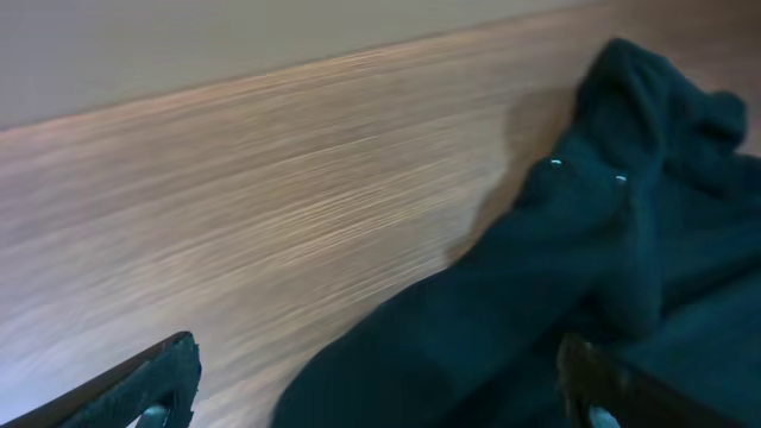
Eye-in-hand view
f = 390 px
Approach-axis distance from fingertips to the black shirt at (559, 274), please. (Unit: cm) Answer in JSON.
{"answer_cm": 13.1}

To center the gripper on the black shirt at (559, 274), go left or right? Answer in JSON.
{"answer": "right"}

